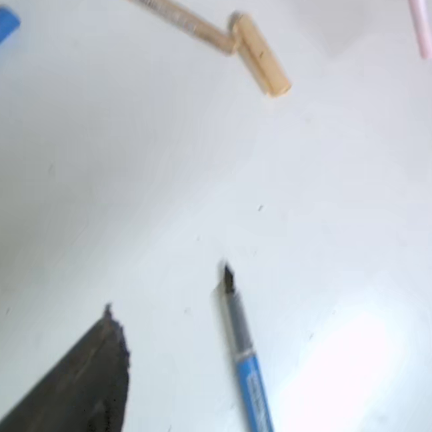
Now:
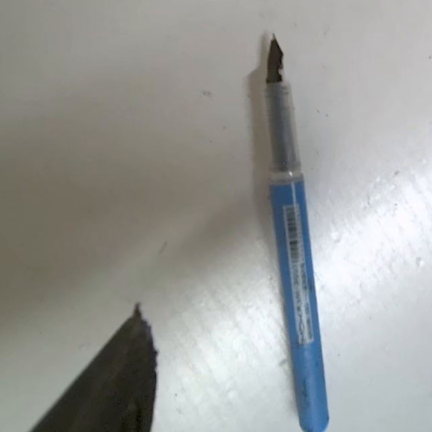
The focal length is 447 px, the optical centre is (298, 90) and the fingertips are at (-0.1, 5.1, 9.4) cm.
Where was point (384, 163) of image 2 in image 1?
[300, 331]
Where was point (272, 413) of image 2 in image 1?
out of view
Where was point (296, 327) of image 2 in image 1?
out of view
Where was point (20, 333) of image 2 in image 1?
out of view
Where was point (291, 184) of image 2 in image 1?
[249, 359]
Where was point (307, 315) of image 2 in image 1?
out of view
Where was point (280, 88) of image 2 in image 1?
[234, 296]
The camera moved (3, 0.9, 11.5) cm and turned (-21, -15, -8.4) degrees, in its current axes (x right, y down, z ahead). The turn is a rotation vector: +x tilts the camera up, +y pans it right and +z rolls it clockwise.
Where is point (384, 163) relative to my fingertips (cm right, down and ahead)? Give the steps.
Match in image 1: (300, 331)
Lens distortion: small
Without the rotation = (300, 331) rotated by (21, 15, 8.4) degrees = (392, 157)
Parallax in x = 392 - 384 = 8 px, too small to triangulate
Depth by eye ~ 16.1 cm
Right of the camera = (x - centre x) * depth / focal length = (384 - 298) * 16.1 / 447 = 3.1 cm
Down from the camera = (y - centre y) * depth / focal length = (163 - 90) * 16.1 / 447 = 2.6 cm
From the fingertips = (right, down, depth) - fingertips = (3.1, 2.6, 16.1) - (-0.1, 5.1, 9.4) = (3.2, -2.5, 6.7) cm
Between the fingers? no
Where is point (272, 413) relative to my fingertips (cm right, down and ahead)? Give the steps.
Match in image 1: out of view, so can't triangulate
Depth by eye ~ 15.3 cm
Right of the camera ~ -0.9 cm
Down from the camera ~ 10.4 cm
From the fingertips = (right, down, depth) - fingertips = (-0.9, 10.4, 15.3) - (-0.1, 5.1, 9.4) = (-0.8, 5.3, 5.9) cm
Between the fingers? no
